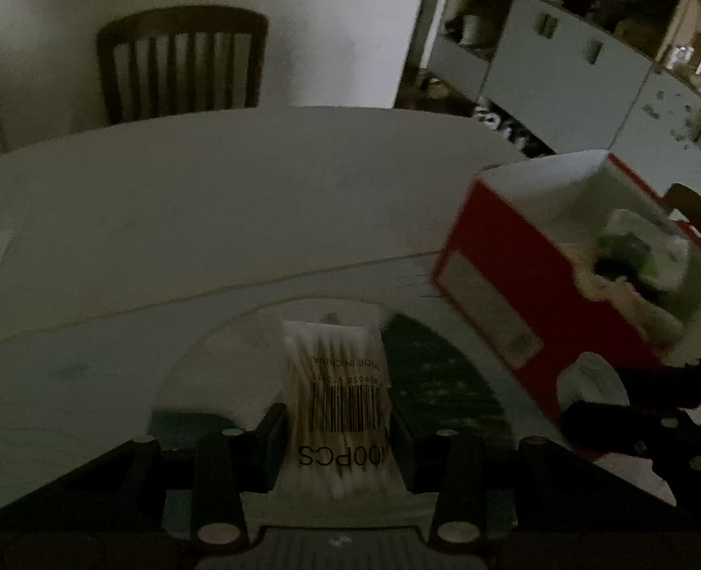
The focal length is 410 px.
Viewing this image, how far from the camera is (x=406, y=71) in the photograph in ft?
9.16

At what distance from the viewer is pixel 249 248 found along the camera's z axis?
335mm

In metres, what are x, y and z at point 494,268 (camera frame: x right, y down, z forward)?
(0.104, -0.013, 0.284)

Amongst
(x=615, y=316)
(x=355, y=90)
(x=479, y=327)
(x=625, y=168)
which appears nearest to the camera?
(x=615, y=316)

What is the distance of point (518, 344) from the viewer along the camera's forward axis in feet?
0.94

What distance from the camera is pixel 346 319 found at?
1.000ft

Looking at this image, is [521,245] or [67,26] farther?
[67,26]

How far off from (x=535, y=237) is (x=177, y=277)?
26.2 cm

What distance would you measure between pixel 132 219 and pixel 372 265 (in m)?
0.22

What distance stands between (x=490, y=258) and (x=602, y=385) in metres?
0.15

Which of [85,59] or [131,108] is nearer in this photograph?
[85,59]

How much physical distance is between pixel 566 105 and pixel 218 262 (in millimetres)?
2227

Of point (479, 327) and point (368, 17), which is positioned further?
point (368, 17)

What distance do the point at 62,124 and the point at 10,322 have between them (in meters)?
0.99

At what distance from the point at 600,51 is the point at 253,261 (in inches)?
85.88

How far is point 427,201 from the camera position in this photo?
0.43 metres

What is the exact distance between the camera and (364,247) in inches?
14.27

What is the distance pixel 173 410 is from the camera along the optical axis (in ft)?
0.77

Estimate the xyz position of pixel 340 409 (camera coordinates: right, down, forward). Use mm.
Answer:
(-3, 46, 146)

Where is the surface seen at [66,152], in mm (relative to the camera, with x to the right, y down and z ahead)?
(-336, -166, 385)

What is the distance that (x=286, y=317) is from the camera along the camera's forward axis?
0.30 meters

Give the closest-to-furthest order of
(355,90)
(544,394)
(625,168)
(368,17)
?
1. (544,394)
2. (625,168)
3. (368,17)
4. (355,90)

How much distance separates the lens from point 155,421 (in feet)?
0.74
